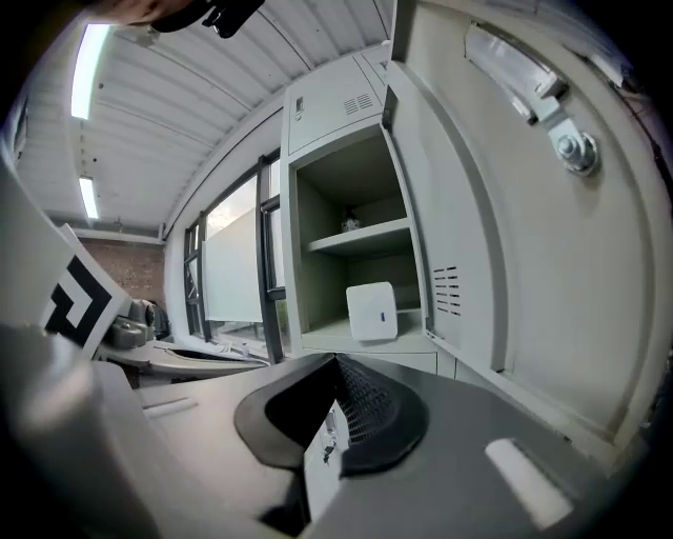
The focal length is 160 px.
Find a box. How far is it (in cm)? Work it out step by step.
Pixel: (372, 312)
Edge pixels: (349, 316), (396, 310)
Size in pixels = sqrt((396 - 349)**2 + (316 - 310)**2) = 47 px
Real size ~ 7.6 cm
Depth = focal length * real size / size in pixels = 160 * 7.6 / 47 = 25.9 cm
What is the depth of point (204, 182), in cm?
160.8
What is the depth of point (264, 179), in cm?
143.4
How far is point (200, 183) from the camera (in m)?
1.655
